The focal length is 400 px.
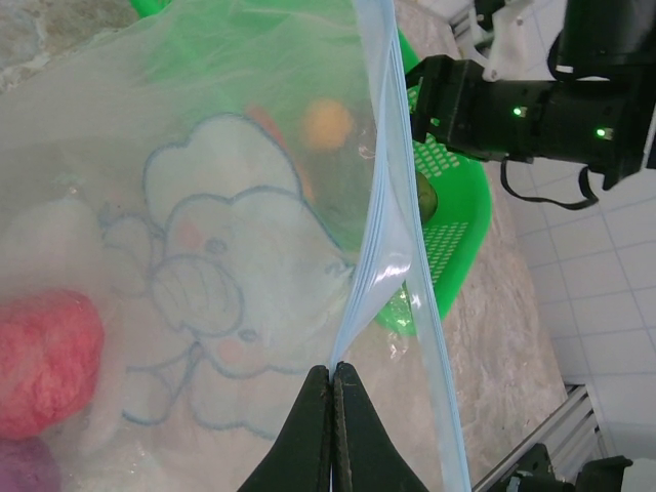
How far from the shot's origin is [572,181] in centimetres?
69.7

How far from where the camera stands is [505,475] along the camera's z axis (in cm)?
49.3

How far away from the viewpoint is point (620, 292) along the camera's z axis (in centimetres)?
65.6

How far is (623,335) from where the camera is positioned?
659mm

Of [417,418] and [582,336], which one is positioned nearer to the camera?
[417,418]

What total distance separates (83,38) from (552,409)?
0.75m

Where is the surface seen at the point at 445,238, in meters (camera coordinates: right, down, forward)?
(0.130, -0.011, 0.441)

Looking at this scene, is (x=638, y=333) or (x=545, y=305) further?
(x=545, y=305)

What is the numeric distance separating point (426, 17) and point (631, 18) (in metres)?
0.55

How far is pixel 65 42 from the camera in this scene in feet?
1.00

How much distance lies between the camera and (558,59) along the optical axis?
0.851 feet

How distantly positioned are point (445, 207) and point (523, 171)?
1.252ft

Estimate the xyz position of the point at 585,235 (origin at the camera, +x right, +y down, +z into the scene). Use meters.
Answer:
(0.447, -0.022, 0.687)

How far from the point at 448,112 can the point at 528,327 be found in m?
0.46

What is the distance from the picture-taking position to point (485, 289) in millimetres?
584

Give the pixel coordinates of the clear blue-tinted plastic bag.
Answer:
(205, 204)

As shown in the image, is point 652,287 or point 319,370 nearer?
point 319,370

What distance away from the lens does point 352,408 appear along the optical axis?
0.233 ft
